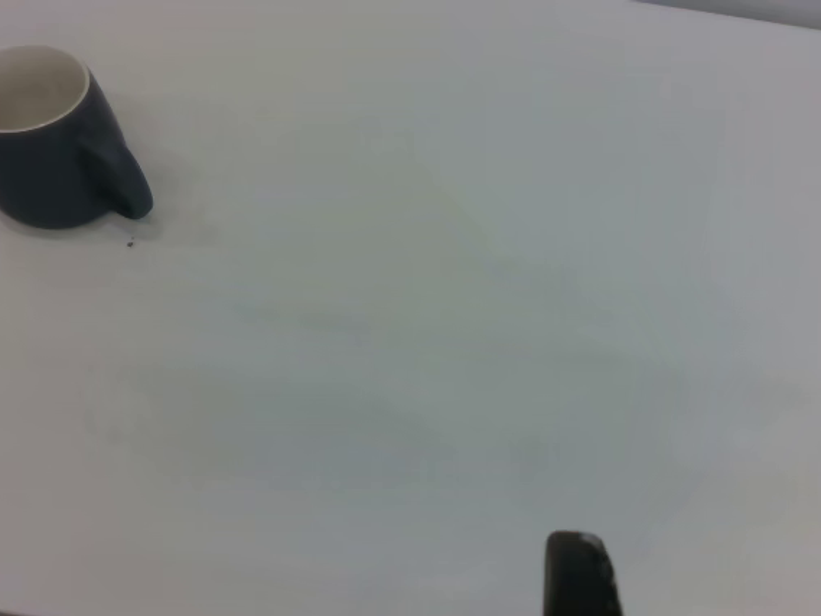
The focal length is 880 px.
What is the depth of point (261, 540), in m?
0.48
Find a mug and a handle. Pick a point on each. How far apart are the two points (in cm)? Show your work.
Mug: pixel (56, 165), depth ≈ 53.2 cm
Handle: pixel (114, 172), depth ≈ 54.9 cm
Gap across the image ≈ 2.8 cm
Depth gap = 54.9 − 53.2 = 1.7 cm
Total distance = √(gap across the image² + depth gap²) = √(2.8² + 1.7²) = 3.3 cm
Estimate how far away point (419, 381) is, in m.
0.54
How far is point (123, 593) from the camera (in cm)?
46.2
